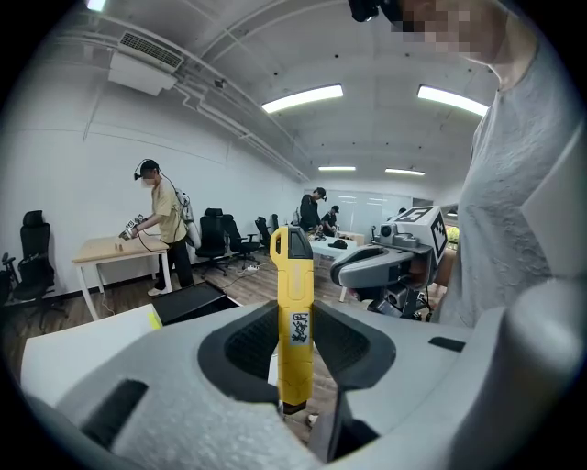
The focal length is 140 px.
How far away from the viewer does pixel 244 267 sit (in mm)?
2669

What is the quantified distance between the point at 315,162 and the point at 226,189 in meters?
3.958

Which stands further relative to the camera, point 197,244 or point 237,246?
point 237,246

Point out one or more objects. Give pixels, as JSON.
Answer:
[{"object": "yellow utility knife", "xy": [294, 312]}]

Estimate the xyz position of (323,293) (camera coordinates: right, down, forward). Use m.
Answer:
(0.471, 0.931, 2.048)

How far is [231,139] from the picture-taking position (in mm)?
2582

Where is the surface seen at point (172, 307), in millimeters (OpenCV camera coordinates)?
(-370, 229, 317)

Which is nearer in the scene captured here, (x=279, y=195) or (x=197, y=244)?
(x=197, y=244)

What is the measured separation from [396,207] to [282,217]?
4346 mm

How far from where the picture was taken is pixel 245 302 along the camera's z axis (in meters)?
1.644

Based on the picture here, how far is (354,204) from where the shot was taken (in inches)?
200.45

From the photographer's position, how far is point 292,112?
107.93 inches

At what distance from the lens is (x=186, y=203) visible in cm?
132.1

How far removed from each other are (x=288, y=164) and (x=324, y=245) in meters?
3.095

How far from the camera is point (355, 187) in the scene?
5027mm

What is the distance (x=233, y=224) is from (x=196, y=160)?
5.028 ft

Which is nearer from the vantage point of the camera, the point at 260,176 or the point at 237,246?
the point at 237,246

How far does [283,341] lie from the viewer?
83mm
